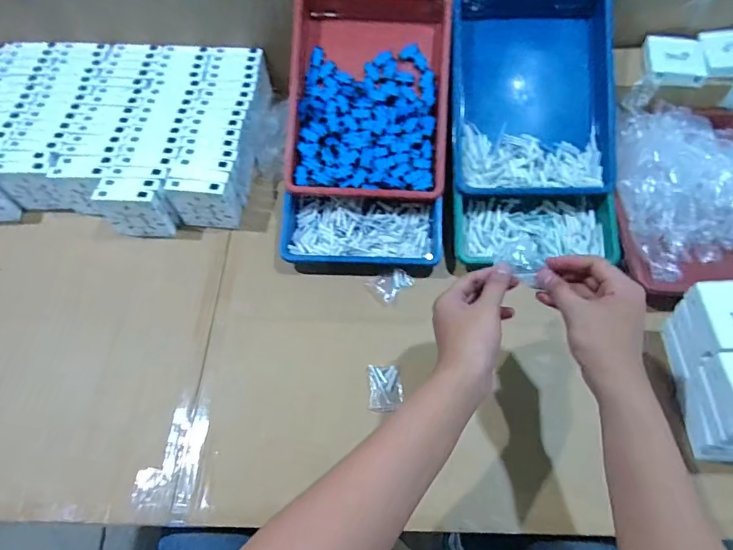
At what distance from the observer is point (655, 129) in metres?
0.687

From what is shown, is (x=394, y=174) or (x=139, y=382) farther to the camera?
(x=394, y=174)

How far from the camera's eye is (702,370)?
0.499 metres

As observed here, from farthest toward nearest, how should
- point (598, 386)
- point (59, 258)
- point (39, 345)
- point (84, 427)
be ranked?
point (59, 258) > point (39, 345) > point (84, 427) > point (598, 386)

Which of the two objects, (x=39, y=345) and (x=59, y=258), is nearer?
(x=39, y=345)

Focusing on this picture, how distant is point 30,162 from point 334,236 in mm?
470

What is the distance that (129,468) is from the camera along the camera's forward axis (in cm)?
53.8

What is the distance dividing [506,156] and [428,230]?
16.5 centimetres

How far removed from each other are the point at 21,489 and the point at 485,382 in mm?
567

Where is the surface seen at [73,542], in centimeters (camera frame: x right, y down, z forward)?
(-74.6, 68.5, 111.5)

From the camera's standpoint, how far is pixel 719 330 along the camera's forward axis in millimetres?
476

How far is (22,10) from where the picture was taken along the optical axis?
0.817 metres

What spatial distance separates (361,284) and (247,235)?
8.22 inches

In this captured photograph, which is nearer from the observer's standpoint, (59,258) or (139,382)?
(139,382)

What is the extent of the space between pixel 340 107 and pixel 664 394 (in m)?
0.626

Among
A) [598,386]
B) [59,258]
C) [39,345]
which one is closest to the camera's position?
[598,386]

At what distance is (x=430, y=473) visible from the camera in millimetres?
363

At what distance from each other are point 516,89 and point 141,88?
0.615 metres

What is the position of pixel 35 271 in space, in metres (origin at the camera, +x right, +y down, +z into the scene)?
(-0.508, -0.003, 0.706)

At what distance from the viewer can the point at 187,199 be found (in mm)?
688

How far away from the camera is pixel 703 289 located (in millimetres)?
508

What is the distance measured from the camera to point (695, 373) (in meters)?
0.511

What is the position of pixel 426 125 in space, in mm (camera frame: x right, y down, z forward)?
(93, -226, 696)
